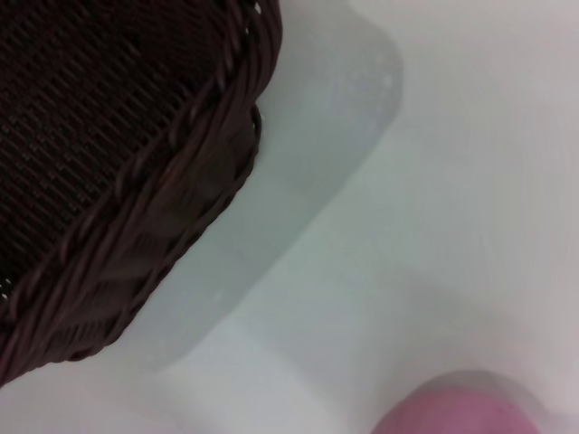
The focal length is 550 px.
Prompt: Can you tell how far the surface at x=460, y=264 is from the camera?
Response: about 27.4 cm

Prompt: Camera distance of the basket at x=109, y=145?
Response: about 29.6 cm

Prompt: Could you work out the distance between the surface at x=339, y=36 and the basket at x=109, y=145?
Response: about 13.7 cm

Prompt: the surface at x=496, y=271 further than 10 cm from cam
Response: yes

